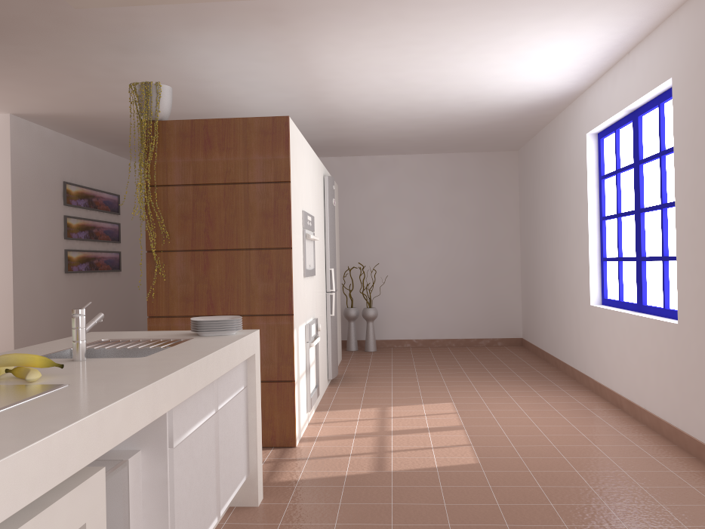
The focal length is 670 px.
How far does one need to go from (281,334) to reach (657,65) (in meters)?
2.82

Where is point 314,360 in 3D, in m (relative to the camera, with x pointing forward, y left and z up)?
(4.96, 0.28, -0.71)

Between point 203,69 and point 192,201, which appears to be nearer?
point 192,201

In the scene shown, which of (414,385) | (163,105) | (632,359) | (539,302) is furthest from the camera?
(539,302)

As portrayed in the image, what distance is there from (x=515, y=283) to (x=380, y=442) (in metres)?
4.96

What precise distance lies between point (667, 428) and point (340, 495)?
7.02 ft

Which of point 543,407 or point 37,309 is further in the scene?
point 37,309

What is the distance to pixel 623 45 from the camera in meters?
4.42

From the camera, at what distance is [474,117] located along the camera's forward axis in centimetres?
652

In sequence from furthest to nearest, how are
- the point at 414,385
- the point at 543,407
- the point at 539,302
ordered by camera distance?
the point at 539,302, the point at 414,385, the point at 543,407

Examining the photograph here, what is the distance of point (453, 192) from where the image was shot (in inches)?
341

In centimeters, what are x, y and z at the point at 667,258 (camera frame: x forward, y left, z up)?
(426, -199, 4)

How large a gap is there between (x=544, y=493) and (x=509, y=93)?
355cm

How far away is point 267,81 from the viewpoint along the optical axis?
199 inches

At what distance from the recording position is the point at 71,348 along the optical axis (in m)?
2.58

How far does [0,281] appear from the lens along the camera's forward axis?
5.91m

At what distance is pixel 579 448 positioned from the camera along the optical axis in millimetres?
3899

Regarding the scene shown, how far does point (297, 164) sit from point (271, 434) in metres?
1.70

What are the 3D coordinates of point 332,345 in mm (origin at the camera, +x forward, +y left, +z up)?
(6070, 182, -732)

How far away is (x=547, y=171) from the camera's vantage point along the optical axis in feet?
23.0

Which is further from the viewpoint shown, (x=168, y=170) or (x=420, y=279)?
(x=420, y=279)

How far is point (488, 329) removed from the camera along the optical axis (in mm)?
8629

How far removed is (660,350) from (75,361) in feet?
11.3
